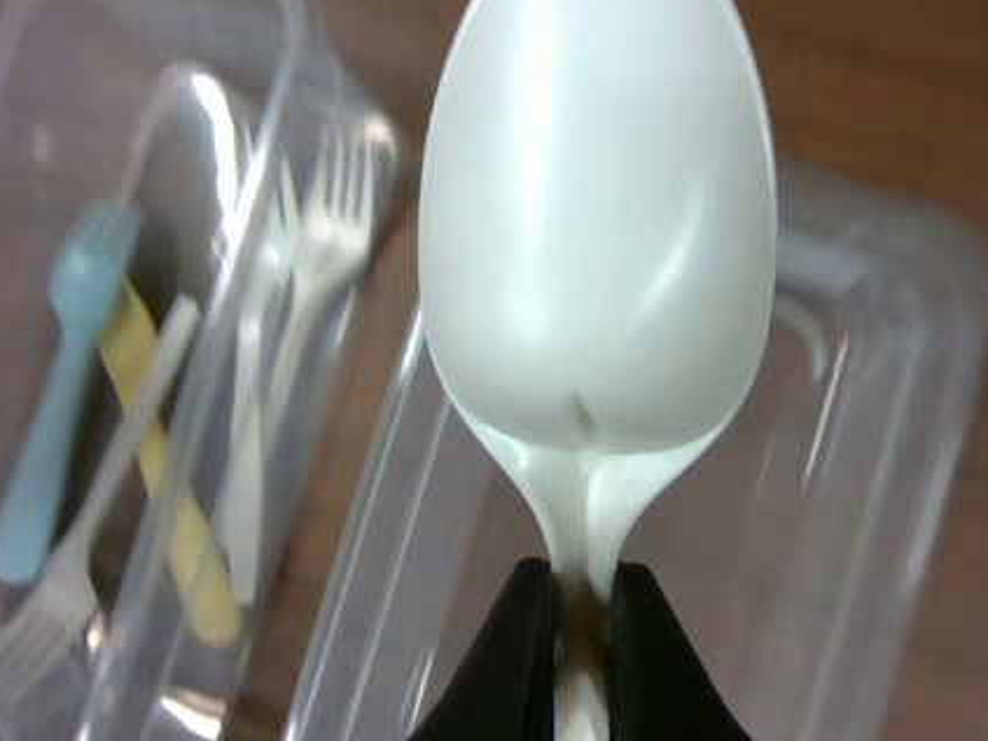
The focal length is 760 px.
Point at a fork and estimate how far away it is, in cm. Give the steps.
Position in the image: (92, 262)
Edge pixels: (2, 579), (109, 202)
Apparent size = √((109 − 2)² + (579 − 202)²) = 392 px
Real size ≈ 15.4 cm
Distance = focal length × real size / apparent size = 760 × 15.4 / 392 = 29.9 cm
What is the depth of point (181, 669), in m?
0.293
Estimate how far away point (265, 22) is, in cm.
30.6
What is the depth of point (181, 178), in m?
0.305
